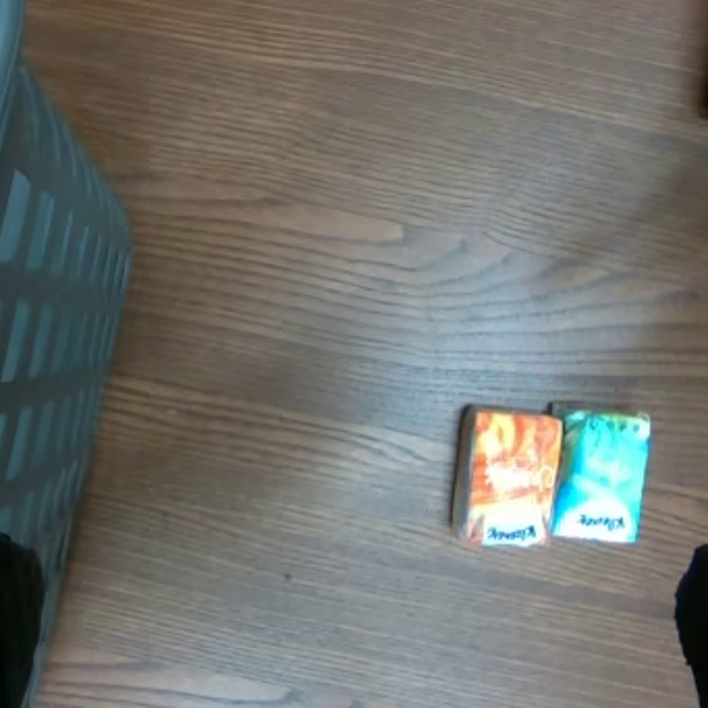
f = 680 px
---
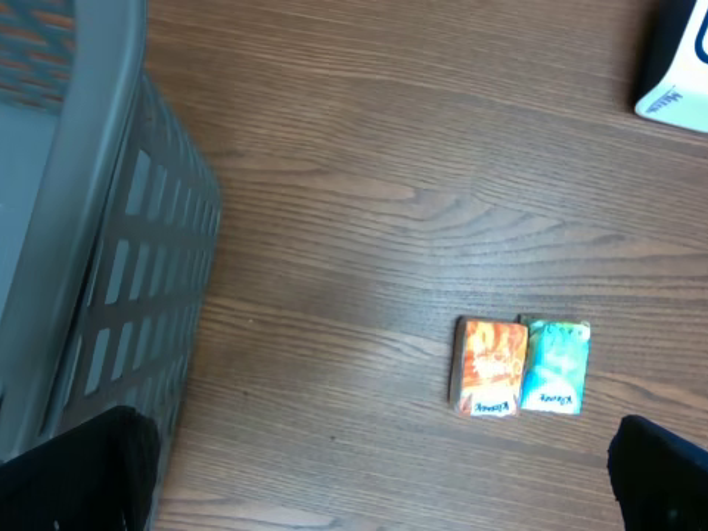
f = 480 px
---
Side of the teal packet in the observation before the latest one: right.
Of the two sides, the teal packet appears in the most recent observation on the right.
